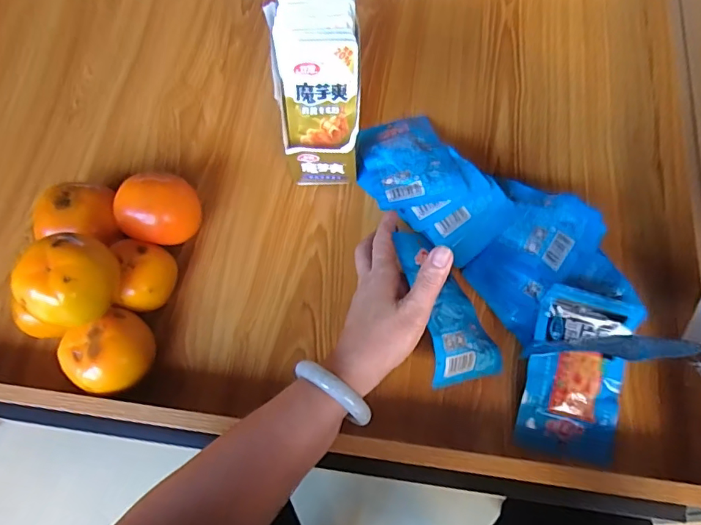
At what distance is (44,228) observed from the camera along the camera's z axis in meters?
0.473

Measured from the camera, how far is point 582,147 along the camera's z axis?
0.537 metres

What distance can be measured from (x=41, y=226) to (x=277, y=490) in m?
0.345

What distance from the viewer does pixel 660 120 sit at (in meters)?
0.536

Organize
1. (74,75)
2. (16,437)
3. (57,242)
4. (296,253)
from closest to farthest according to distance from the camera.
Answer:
(57,242)
(296,253)
(74,75)
(16,437)

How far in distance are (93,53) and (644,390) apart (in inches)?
29.40

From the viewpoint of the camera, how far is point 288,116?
0.480 metres

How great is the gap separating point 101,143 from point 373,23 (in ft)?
1.213

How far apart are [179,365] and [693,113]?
1.880 feet

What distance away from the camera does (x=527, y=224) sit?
46.7cm

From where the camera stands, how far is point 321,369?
384 millimetres

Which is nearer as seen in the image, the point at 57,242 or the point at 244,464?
the point at 244,464

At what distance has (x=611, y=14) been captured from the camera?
59.7 centimetres

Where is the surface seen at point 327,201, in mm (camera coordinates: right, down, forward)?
(-25, -67, 536)

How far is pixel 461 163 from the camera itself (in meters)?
0.495

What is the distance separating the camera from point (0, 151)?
583 mm

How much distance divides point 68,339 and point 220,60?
1.278 feet

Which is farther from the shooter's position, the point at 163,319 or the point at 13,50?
the point at 13,50

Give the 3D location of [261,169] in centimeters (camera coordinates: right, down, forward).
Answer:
(-10.2, -10.8, 55.7)

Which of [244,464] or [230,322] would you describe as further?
[230,322]

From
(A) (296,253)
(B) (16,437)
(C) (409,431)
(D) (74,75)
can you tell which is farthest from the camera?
(B) (16,437)

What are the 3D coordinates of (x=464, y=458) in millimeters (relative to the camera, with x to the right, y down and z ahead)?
(93, 160, 395)

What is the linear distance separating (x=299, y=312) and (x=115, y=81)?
1.294 feet
